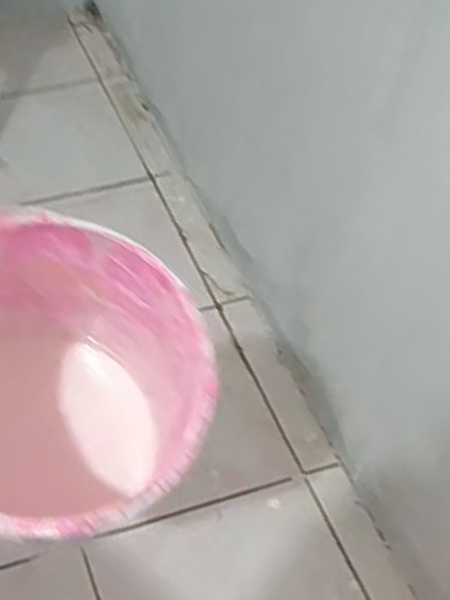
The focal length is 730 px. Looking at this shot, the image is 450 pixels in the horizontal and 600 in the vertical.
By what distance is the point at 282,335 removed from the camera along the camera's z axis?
3.479 feet

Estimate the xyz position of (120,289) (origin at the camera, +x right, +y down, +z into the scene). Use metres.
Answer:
(-0.070, -0.006, 0.484)

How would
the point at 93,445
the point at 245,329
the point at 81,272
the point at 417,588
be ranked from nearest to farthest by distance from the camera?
the point at 81,272
the point at 93,445
the point at 417,588
the point at 245,329

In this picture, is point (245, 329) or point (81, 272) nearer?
point (81, 272)

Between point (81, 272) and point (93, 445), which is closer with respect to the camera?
point (81, 272)

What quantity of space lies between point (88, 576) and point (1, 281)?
1.504ft

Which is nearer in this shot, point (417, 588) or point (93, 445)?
point (93, 445)

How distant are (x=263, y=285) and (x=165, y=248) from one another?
0.158 meters

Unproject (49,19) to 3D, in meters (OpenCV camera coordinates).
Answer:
(-0.376, -0.585, 1.604)

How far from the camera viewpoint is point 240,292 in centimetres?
113.0

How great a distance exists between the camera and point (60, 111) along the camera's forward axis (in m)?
1.375

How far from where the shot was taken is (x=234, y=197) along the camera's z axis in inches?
45.98

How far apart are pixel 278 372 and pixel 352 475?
0.189 m

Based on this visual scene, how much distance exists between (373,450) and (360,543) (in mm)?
116

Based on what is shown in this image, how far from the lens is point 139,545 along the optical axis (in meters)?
0.831

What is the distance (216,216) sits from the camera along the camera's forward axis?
1205mm

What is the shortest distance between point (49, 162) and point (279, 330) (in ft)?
1.722

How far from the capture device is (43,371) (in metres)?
0.572

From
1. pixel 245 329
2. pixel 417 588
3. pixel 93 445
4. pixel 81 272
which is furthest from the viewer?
pixel 245 329

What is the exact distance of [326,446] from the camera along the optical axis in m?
0.965

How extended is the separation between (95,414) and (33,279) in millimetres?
125

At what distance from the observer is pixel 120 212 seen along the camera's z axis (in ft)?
3.838

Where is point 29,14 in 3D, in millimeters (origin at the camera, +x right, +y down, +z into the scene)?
(-412, -588, 1581)
